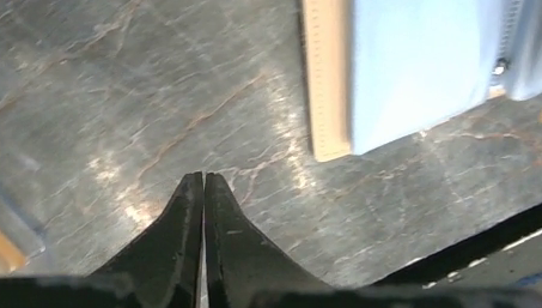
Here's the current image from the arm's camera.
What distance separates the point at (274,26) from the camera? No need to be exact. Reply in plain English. Roughly 16 centimetres.
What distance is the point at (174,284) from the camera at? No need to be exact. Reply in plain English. Somewhere near 7 centimetres.
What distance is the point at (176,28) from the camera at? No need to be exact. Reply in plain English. 15 centimetres, roughly.
